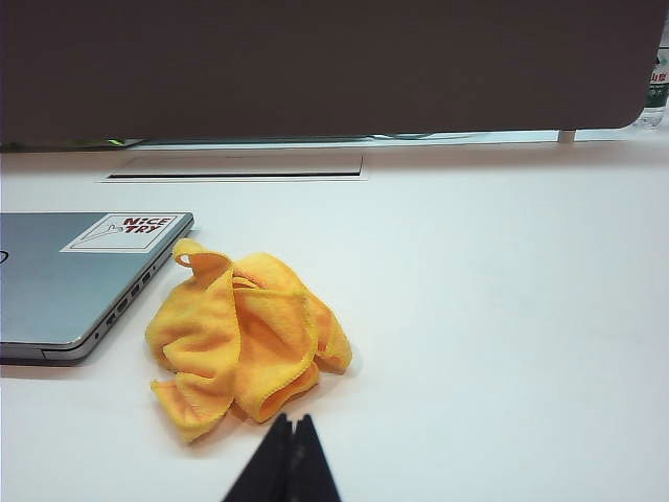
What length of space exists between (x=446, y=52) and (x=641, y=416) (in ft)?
1.831

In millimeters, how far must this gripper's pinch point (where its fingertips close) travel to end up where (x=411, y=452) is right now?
195

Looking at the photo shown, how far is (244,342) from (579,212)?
0.403 metres

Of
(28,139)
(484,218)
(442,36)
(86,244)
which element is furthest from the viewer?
(28,139)

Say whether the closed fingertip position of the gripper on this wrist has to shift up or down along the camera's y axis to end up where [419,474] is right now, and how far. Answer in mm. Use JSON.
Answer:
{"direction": "down", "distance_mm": 83}

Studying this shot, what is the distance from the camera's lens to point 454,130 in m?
0.752

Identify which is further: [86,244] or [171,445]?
[86,244]

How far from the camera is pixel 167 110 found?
2.547 feet

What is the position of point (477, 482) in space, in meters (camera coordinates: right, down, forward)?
(0.072, 0.122, 0.250)

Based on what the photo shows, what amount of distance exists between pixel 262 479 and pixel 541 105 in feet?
2.485

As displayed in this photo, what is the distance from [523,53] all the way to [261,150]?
42.4 cm

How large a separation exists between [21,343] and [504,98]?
0.674 meters

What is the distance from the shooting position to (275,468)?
0.082 meters

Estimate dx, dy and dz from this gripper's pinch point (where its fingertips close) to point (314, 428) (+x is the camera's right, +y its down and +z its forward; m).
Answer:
(-0.006, 0.067, 0.182)

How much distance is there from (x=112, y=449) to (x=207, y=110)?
0.603 metres

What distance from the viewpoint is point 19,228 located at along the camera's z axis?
51.3cm

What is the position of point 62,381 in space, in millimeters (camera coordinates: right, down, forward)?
(-193, 91, 331)

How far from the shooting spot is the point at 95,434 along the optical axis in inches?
11.38

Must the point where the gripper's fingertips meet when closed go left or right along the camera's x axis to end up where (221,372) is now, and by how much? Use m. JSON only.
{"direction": "left", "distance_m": 0.063}

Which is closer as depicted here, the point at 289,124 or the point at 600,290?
the point at 600,290

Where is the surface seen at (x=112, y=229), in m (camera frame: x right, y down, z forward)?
(-0.239, -0.021, 0.500)

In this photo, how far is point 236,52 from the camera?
71.5cm

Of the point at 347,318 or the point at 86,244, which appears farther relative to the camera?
the point at 86,244

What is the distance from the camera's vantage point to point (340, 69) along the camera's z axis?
71.4 cm

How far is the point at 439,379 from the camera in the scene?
0.317 meters

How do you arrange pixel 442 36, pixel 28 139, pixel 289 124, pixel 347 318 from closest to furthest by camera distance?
1. pixel 347 318
2. pixel 442 36
3. pixel 289 124
4. pixel 28 139

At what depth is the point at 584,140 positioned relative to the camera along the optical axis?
2.493 feet
